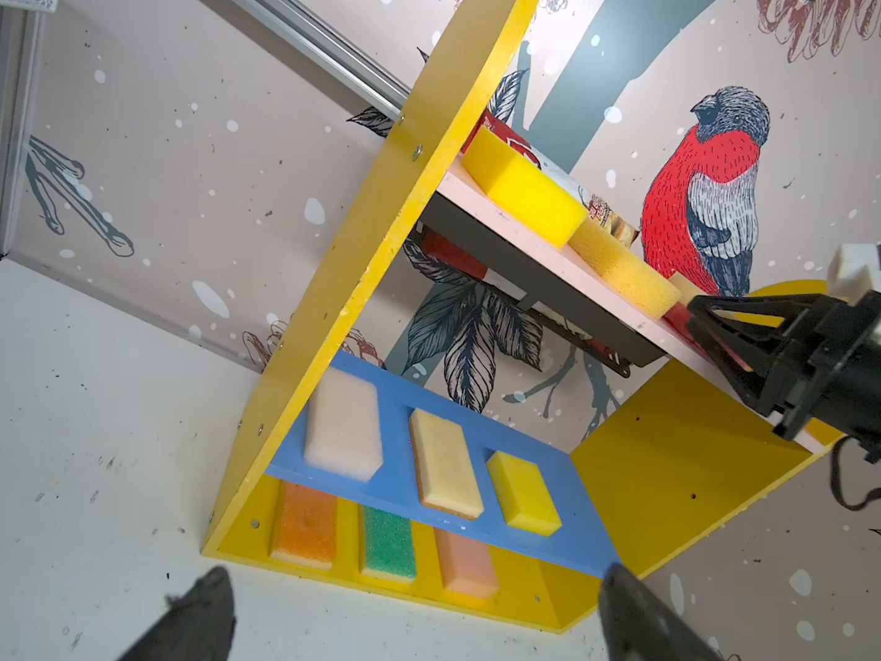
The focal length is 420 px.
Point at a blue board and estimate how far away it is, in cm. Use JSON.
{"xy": [579, 547], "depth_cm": 53.4}
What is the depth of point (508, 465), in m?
0.524
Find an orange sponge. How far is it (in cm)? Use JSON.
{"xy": [307, 509], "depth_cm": 48.3}
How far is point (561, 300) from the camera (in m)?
0.480
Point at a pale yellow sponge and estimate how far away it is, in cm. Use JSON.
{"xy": [447, 485], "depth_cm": 44.0}
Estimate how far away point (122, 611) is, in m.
0.351
